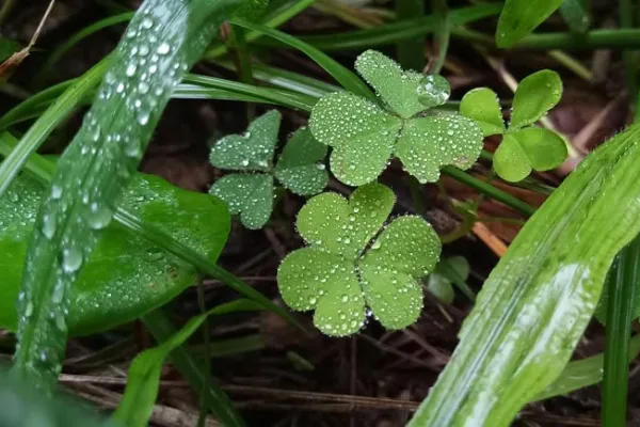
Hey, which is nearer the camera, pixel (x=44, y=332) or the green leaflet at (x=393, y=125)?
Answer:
Pixel (x=44, y=332) is closest.
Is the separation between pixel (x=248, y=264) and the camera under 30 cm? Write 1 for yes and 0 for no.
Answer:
1
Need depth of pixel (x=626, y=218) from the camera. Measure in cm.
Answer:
12.1 cm or so.
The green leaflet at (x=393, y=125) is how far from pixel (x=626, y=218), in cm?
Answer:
Roughly 3.5 cm.
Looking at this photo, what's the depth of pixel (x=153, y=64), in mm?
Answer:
124 mm or so.
